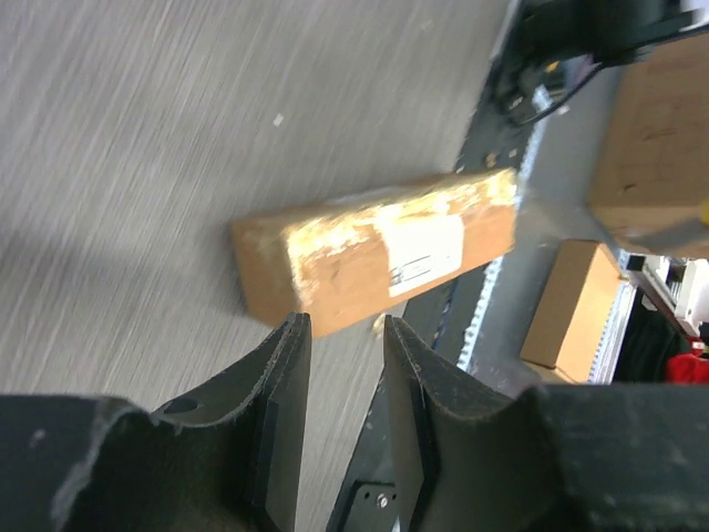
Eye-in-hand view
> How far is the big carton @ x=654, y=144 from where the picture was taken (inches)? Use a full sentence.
Measured from the camera, the big carton @ x=654, y=144 is 22.7in away.
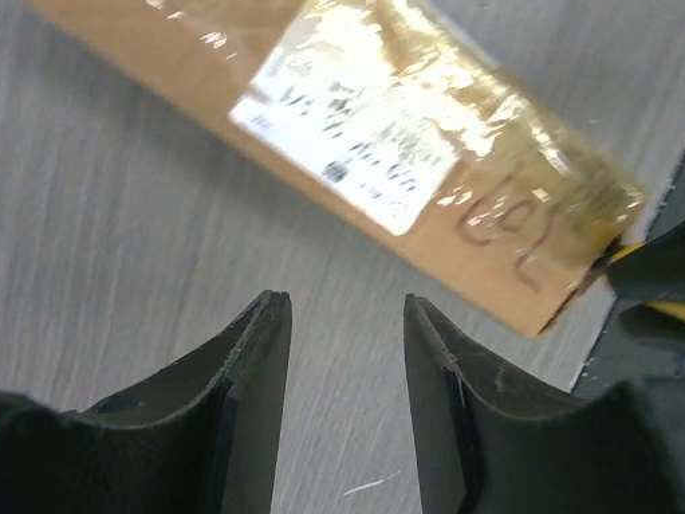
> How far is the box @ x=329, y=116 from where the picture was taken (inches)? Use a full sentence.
Measured from the camera, the box @ x=329, y=116 is 7.1in away.
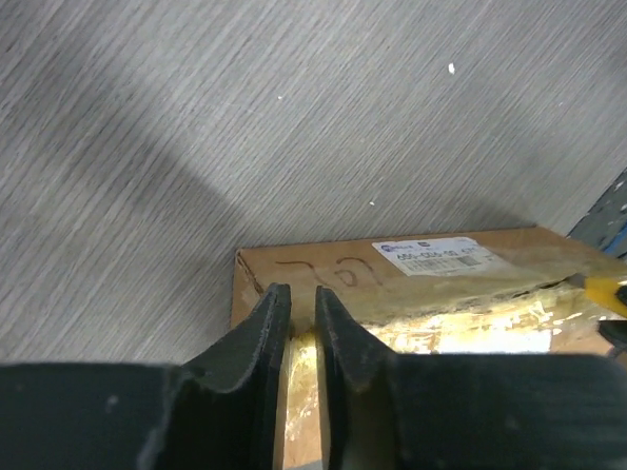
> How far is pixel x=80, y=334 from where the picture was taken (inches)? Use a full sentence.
Measured from the camera, pixel x=80, y=334 is 7.3in away.
